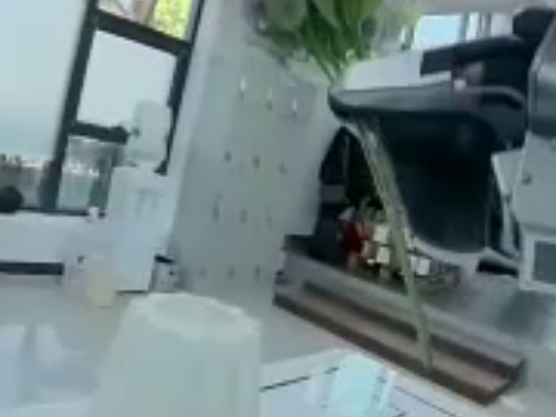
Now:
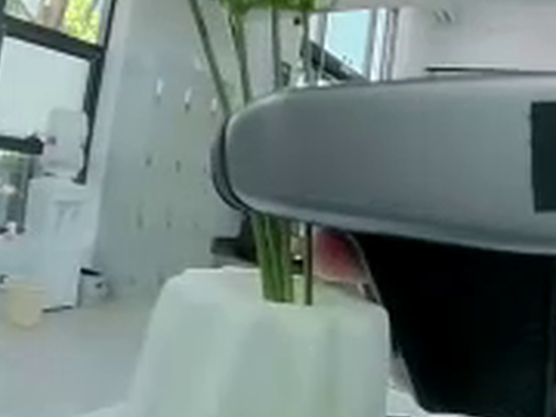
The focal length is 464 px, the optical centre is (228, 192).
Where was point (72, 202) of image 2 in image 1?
[152, 191]
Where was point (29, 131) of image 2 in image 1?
[115, 121]
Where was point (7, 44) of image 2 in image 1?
[99, 37]
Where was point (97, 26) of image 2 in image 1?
[185, 21]
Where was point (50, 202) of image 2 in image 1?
[132, 190]
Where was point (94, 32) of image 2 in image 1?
[182, 27]
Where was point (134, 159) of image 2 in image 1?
[214, 153]
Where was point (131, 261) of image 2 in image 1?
[204, 251]
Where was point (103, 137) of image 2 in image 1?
[185, 131]
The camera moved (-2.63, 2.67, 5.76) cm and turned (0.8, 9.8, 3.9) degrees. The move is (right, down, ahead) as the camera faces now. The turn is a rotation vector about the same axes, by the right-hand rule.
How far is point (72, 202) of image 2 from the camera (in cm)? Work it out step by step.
Same point in image 1: (152, 191)
Lens distortion: small
Corrected for the turn = (152, 191) rotated by (-0.8, -9.8, -3.9) degrees = (68, 206)
Shift in x = 68 − 72 = -4 px, too small to triangulate
Depth by eye ≈ 290.2 cm
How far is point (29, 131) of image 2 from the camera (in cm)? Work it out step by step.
Same point in image 1: (115, 121)
Lens distortion: too large to triangulate
Depth by eye ≈ 328.6 cm
